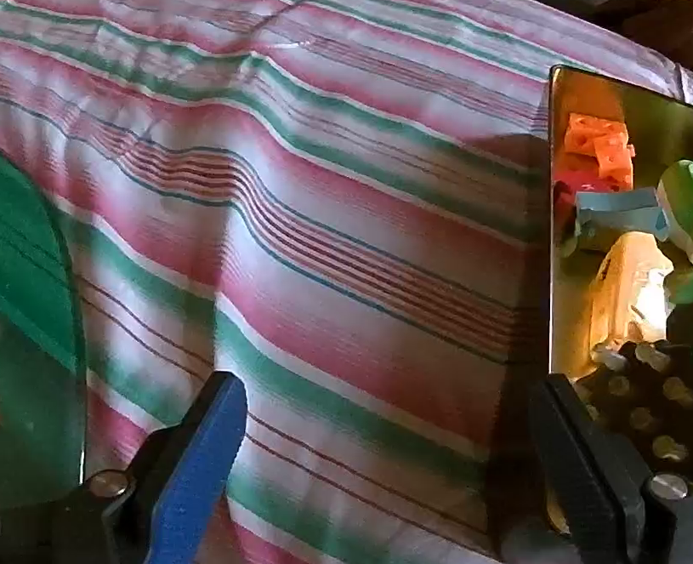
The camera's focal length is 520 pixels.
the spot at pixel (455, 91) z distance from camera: 34.6 centimeters
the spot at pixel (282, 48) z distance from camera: 36.4 centimeters
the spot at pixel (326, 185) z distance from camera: 27.9 centimeters
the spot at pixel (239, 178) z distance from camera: 25.1 centimeters
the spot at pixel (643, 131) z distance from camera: 29.7 centimeters
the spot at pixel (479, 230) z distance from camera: 26.6 centimeters
